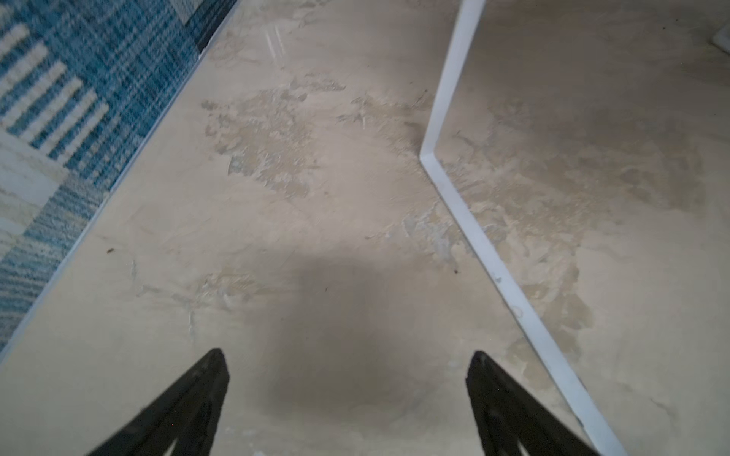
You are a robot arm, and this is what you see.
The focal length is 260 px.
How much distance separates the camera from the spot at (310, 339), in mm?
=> approx. 154 millimeters
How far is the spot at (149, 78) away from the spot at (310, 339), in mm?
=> approx. 327 millimeters
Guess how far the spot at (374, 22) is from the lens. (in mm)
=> approx. 271 millimeters
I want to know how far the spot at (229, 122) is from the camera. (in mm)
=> approx. 230 millimeters
